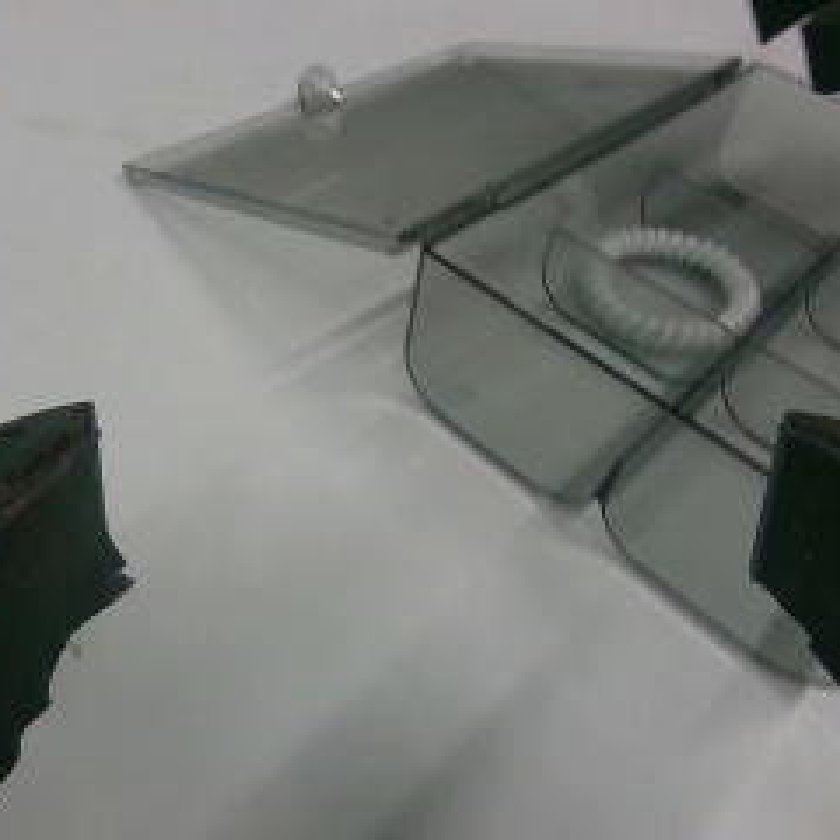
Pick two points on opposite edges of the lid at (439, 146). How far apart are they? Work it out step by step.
True size ≈ 16.1 cm
Edge pixels: (165, 186), (667, 114)
Size in the image = √((667 − 165)² + (186 − 114)²) = 507 px
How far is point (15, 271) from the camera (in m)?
0.218
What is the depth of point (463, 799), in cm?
13.7
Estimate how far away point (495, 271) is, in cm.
20.6
